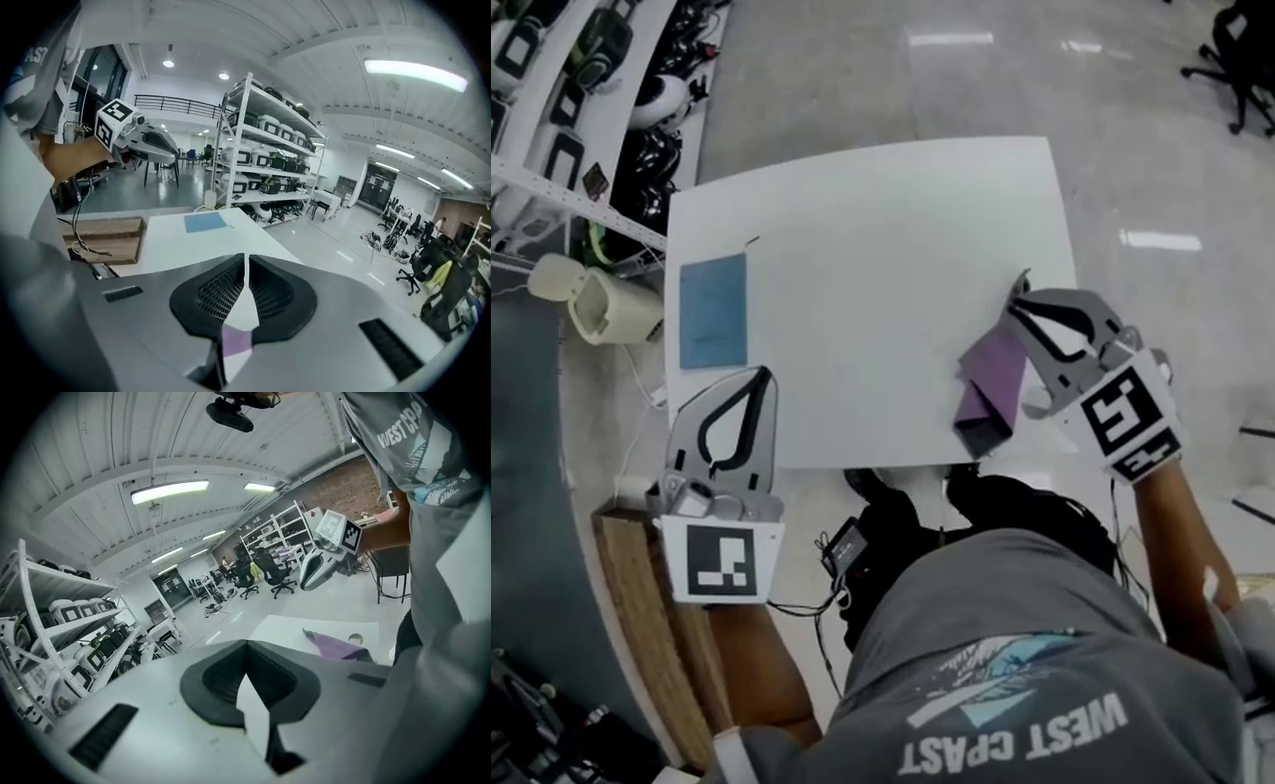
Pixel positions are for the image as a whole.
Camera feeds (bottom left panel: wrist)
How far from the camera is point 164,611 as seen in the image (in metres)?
4.729

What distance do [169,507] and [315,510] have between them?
3925 millimetres

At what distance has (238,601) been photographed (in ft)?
11.348

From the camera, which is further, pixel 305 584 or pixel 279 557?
pixel 279 557

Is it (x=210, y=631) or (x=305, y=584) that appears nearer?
(x=305, y=584)

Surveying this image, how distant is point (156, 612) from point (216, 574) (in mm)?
3396

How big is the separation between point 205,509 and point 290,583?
316.9 cm

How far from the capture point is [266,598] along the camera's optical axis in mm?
2793

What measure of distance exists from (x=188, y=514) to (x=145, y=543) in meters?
1.543

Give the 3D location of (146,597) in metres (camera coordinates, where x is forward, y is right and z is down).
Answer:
(4.308, -4.437, 0.540)

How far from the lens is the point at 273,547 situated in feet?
14.863

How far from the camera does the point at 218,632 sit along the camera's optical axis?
2.391m

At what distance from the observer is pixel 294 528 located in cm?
370.7

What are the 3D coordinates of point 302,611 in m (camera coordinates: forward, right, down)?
(1.825, 0.974, 0.437)

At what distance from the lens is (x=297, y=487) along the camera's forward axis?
3.164 m

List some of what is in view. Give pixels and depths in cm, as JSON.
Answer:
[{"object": "cloth", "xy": [337, 645], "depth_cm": 32.8}]

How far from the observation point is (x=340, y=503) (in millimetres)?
2570

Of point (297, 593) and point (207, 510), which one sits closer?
point (297, 593)
